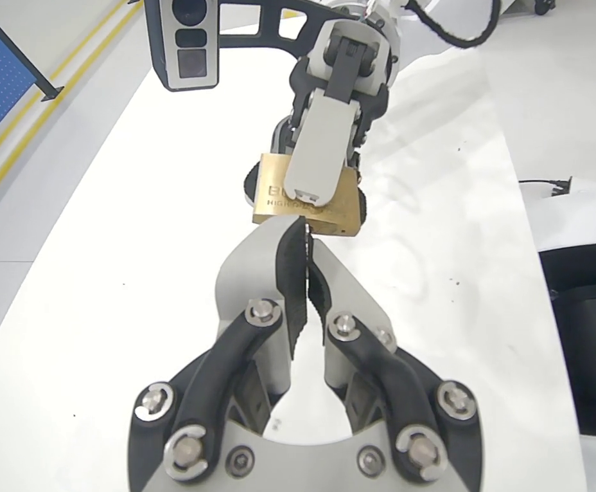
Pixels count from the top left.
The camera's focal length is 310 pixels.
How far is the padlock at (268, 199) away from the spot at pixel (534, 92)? Around 166 cm.
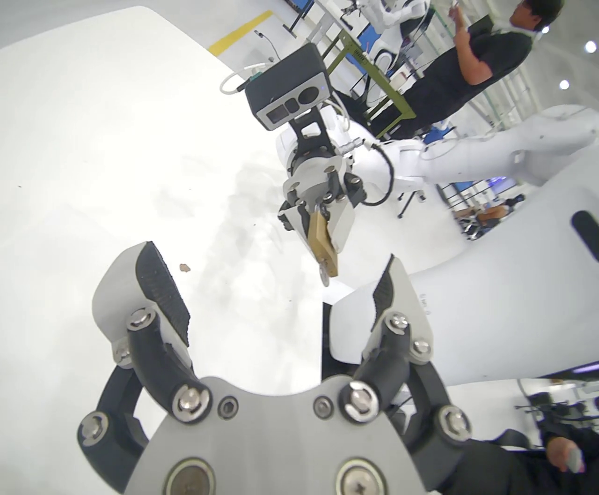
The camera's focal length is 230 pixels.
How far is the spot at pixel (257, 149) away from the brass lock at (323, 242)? Around 40 cm.
